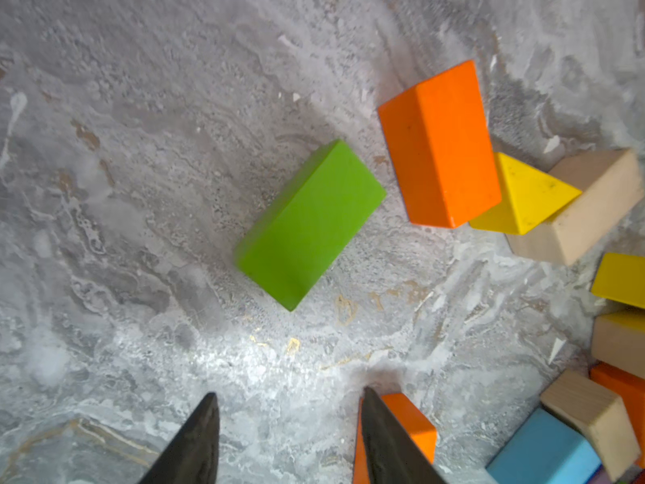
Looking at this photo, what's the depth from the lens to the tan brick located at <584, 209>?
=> The camera is 15.2 centimeters from the tan brick located at <584, 209>.
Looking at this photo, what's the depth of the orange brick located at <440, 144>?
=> The camera is 11.7 centimeters from the orange brick located at <440, 144>.
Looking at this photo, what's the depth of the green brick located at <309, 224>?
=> The camera is 10.1 centimeters from the green brick located at <309, 224>.
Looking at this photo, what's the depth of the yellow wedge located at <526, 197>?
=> The camera is 13.8 centimeters from the yellow wedge located at <526, 197>.
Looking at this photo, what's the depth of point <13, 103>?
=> The camera is 8.6 centimeters from point <13, 103>.
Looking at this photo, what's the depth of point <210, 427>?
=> The camera is 7.4 centimeters from point <210, 427>.
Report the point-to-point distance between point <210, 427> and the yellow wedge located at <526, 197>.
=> I'd say 15.7 centimeters.
